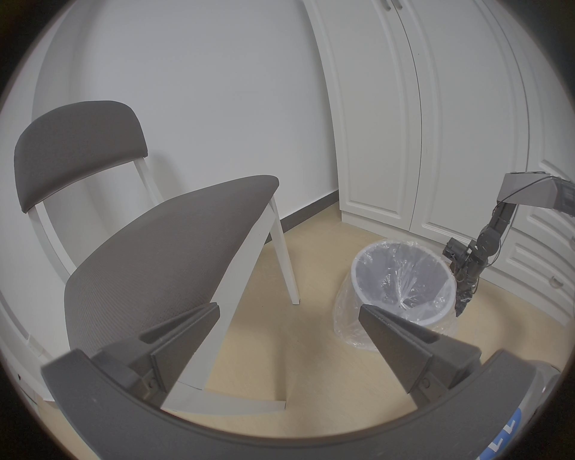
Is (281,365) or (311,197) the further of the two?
(311,197)

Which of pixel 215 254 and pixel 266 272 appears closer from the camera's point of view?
pixel 215 254

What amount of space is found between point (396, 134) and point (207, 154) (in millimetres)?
747

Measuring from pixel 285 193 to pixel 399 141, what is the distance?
607mm

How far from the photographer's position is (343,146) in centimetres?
66.2

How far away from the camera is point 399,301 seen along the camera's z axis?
312mm

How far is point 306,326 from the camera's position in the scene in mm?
443

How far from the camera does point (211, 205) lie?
0.677 feet

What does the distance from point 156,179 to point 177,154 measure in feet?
0.404

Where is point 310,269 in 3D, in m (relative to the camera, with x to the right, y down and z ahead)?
(0.098, 0.170, 0.657)

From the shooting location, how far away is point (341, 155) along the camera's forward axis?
2.285 ft

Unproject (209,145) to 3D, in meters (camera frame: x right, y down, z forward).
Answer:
(-0.321, -0.344, 0.543)

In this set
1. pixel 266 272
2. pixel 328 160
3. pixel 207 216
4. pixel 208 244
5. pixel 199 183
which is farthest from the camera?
pixel 328 160

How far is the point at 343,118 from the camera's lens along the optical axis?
0.585 metres

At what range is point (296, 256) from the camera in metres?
0.744

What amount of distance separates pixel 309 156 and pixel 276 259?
0.628 meters

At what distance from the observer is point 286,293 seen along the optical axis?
1.876ft

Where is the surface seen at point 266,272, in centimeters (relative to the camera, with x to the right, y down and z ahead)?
(-10.1, 19.3, 69.0)

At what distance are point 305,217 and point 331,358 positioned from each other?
2.623ft

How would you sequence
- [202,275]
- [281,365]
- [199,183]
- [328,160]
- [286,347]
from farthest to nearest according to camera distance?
1. [328,160]
2. [199,183]
3. [286,347]
4. [281,365]
5. [202,275]

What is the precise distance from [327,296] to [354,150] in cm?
63.9

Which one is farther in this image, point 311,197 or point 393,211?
point 311,197

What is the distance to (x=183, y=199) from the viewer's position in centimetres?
29.5
